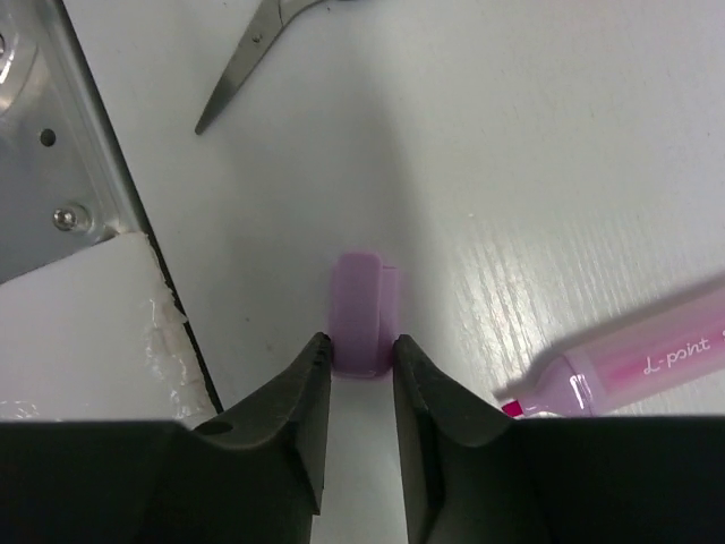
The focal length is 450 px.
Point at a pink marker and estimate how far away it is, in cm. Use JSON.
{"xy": [646, 357], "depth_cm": 14.2}
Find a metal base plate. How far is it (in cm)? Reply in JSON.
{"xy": [45, 136], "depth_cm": 15.5}
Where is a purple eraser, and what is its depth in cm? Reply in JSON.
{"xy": [365, 329], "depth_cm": 14.2}
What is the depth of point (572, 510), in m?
0.031
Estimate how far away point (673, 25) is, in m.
0.138
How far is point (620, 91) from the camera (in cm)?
14.1
